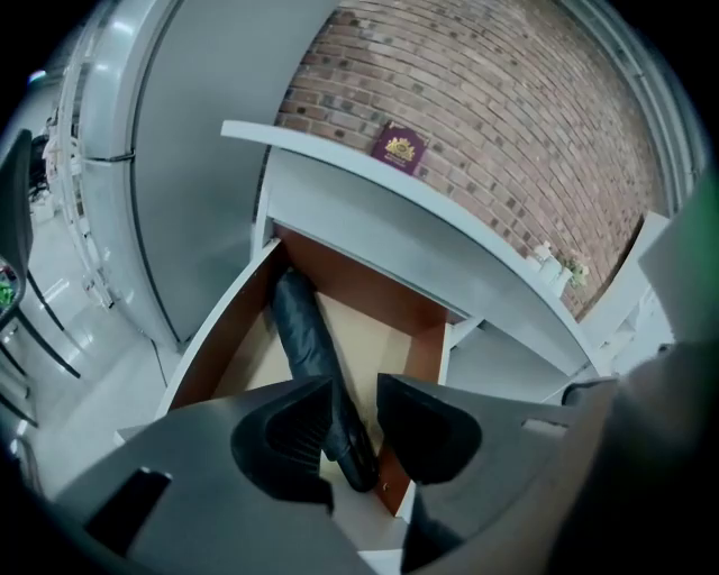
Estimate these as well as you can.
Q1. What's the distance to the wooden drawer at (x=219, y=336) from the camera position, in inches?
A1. 6.8 inches.

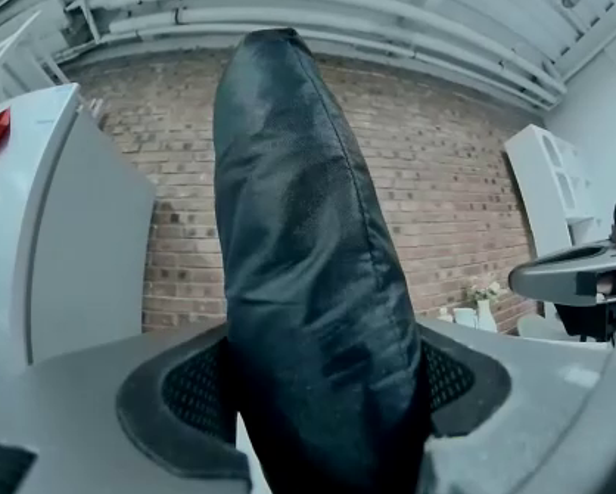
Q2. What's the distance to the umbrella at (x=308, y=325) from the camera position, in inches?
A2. 2.9 inches.

